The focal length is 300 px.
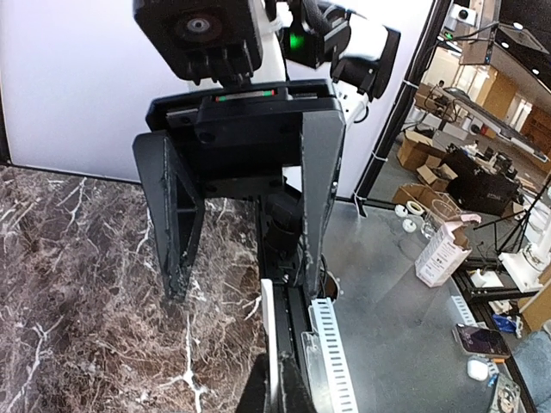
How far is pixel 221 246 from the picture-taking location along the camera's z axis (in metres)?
0.552

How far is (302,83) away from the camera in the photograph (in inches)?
5.69

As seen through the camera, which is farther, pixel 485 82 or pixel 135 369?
pixel 485 82

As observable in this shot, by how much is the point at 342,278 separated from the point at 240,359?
0.268 m

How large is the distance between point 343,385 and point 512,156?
4.712 meters

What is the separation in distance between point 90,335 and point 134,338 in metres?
0.066

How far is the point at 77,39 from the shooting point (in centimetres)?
48.7

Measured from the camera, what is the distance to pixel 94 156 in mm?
662

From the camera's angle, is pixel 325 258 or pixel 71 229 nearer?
pixel 71 229

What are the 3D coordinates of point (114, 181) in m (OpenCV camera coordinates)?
(-0.358, -0.062, 0.622)

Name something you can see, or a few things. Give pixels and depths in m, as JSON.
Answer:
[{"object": "small carton", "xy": [443, 251], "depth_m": 0.553}]

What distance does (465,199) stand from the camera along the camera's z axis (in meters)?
2.850

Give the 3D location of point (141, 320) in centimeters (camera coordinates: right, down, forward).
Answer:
(-18.7, 16.6, 38.8)

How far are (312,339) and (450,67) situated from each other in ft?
16.089

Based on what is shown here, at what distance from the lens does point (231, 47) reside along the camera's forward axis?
0.328ft

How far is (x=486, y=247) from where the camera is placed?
215.2 cm

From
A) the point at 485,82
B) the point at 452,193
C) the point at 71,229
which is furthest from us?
the point at 485,82

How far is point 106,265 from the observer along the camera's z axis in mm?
443
